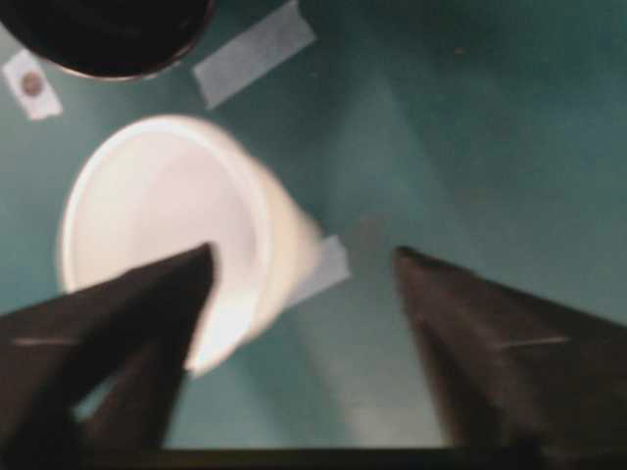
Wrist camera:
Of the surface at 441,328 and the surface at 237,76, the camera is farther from the surface at 237,76.
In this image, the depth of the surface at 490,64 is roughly 0.242 meters.
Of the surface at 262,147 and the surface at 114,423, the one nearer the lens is the surface at 114,423.
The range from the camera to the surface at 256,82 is 0.264 meters.
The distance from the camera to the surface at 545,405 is 0.078 meters.
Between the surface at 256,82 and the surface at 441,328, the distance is 0.174 meters.
